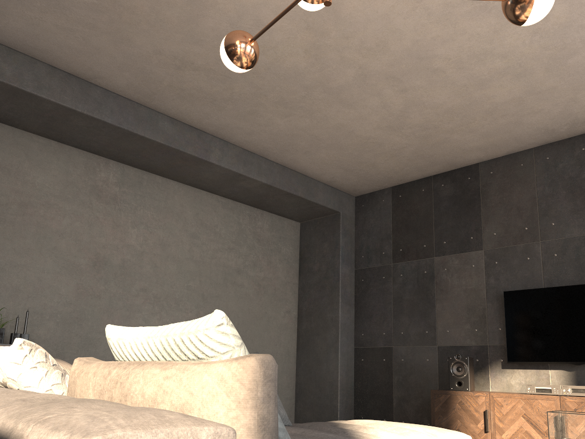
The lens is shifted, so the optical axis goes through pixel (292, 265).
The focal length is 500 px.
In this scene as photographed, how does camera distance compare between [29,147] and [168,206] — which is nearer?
[29,147]

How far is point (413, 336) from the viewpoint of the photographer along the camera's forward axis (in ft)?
19.3

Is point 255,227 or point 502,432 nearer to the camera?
point 502,432

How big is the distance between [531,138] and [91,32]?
13.6ft

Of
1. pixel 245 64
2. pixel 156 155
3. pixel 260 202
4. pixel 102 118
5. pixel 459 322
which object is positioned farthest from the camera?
pixel 260 202

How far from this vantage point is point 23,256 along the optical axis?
4.47 meters

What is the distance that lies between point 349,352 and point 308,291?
3.26 feet

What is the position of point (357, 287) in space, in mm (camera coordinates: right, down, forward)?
(848, 288, 6596)

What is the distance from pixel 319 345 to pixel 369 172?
2263mm

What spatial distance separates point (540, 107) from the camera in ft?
14.8

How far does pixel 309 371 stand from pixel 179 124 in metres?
3.45

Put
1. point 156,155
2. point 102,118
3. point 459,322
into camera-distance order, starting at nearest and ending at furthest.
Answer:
point 102,118
point 156,155
point 459,322

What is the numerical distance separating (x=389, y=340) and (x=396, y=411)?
825 mm

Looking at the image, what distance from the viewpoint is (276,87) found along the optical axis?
433 cm

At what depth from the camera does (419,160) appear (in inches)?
224

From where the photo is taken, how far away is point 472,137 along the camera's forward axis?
16.7 feet

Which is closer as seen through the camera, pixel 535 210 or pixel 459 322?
pixel 535 210

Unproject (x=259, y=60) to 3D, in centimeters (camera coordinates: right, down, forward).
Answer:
(-26, -161, 396)

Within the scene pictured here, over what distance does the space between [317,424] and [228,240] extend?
3.68 metres

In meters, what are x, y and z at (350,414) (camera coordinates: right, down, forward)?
(0.72, 1.84, 6.25)

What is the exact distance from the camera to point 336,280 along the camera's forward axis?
21.3 ft

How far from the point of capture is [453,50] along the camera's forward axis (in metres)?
3.77

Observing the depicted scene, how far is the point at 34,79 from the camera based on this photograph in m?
4.00
